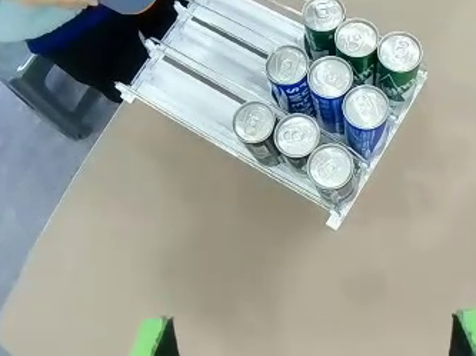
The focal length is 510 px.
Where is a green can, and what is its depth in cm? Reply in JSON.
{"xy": [400, 52], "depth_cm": 57.1}
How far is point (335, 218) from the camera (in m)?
0.656
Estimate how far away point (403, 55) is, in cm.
57.0
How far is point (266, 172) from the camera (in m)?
0.684
